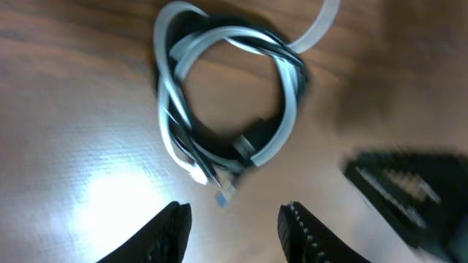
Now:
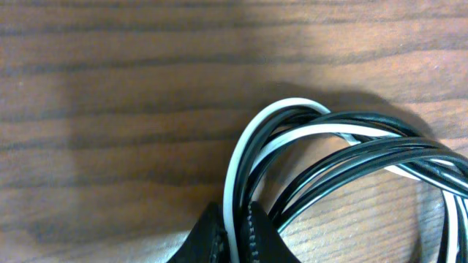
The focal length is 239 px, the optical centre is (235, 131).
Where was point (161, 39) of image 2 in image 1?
out of view
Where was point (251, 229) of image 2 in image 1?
on the gripper
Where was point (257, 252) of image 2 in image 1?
on the gripper
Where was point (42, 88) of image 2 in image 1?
out of view
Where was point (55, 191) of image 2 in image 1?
[136, 42]
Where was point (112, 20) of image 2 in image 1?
out of view
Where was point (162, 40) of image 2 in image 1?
out of view
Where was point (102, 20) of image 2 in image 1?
out of view
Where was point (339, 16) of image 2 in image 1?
out of view
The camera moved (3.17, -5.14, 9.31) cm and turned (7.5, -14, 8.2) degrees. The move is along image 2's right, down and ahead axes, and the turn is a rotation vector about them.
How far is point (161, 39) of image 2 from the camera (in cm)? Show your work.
Match in image 1: out of view, so can't triangulate
Depth by eye ≈ 8.4 cm
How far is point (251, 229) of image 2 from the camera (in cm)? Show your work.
Match in image 1: it moves with the camera, so can't triangulate
Depth by eye ≈ 7.3 cm
